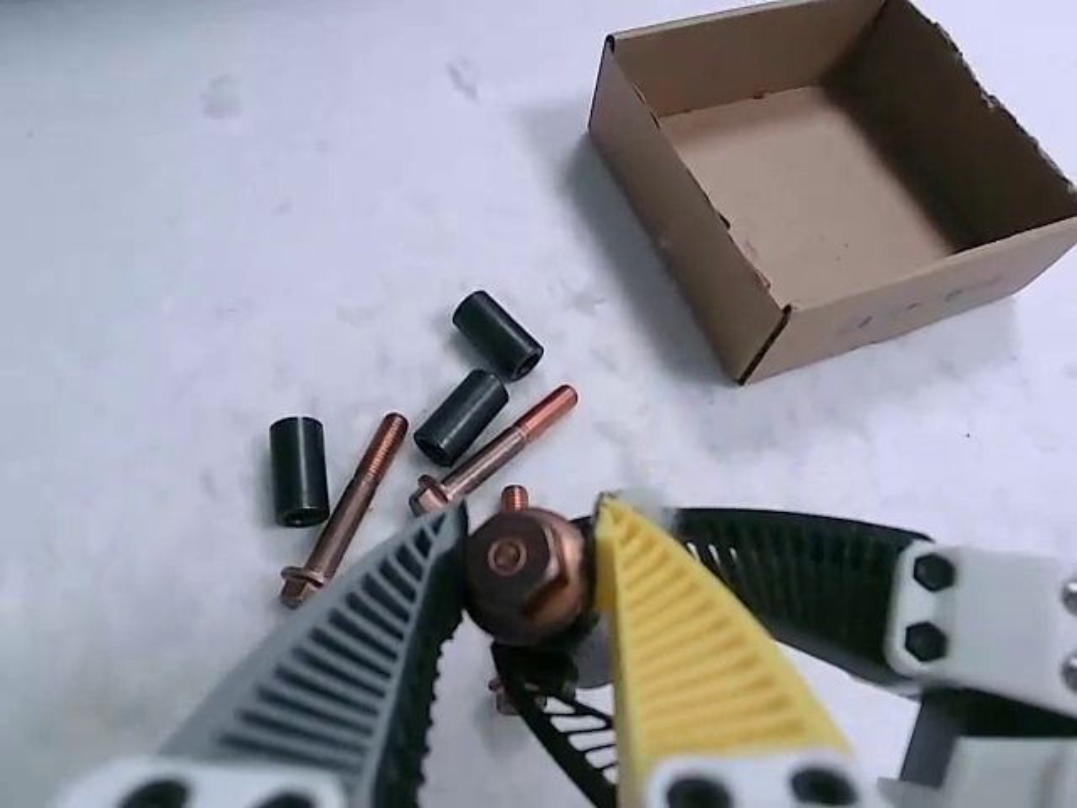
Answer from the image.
Question: How far should the jaws open to grab the copper bolt? Roughly is fine.
Answer: 2 cm

Question: Depth to the copper bolt, please. Roughly is fine.
Answer: 12 cm

